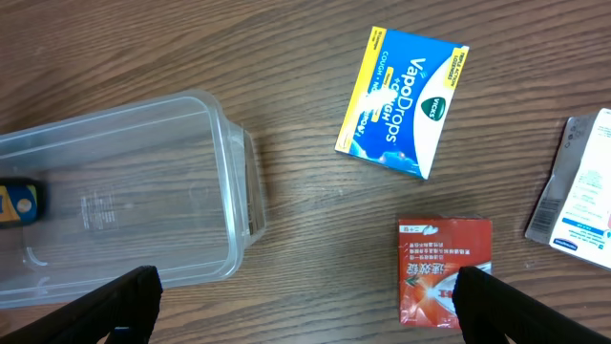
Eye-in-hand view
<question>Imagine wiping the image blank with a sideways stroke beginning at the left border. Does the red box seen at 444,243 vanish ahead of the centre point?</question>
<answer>no</answer>
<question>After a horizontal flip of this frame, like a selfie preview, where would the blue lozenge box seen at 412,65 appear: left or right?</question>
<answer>left</answer>
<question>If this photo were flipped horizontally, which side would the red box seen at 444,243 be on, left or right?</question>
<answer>left</answer>
